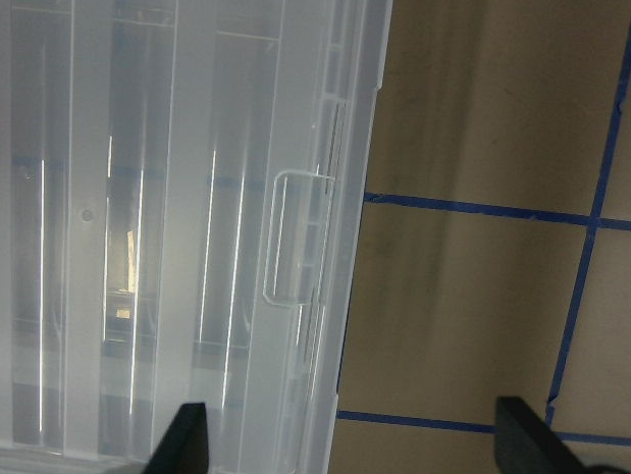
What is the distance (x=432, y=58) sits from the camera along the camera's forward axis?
446 mm

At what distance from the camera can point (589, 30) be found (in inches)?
17.37

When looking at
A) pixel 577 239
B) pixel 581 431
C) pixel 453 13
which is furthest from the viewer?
pixel 581 431

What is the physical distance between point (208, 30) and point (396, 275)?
288 millimetres

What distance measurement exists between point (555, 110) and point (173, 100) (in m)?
0.354

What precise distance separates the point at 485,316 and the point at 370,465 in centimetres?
21.2

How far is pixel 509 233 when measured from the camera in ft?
1.572

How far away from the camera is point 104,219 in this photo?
1.364ft

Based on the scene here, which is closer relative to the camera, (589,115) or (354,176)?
(354,176)

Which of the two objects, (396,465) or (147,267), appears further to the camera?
(396,465)

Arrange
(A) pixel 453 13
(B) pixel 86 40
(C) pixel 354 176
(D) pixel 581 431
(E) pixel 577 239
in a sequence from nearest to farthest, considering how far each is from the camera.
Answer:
1. (C) pixel 354 176
2. (B) pixel 86 40
3. (A) pixel 453 13
4. (E) pixel 577 239
5. (D) pixel 581 431

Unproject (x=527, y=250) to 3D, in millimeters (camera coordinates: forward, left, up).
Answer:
(483, -215, -13)

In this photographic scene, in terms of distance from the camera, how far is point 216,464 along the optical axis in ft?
1.505

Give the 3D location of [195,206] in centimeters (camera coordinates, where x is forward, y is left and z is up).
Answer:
(41.5, 10.5, 2.7)

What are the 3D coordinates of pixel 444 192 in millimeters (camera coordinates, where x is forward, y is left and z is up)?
(471, -128, 44)

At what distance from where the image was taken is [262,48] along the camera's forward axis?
391mm

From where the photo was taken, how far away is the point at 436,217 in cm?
47.6

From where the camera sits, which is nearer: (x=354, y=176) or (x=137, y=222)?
(x=354, y=176)

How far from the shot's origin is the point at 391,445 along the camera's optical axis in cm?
52.6

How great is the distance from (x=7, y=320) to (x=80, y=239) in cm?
10.5

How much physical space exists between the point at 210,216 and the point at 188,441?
30.6 cm

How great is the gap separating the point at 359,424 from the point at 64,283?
0.334 meters

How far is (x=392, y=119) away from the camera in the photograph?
1.499ft
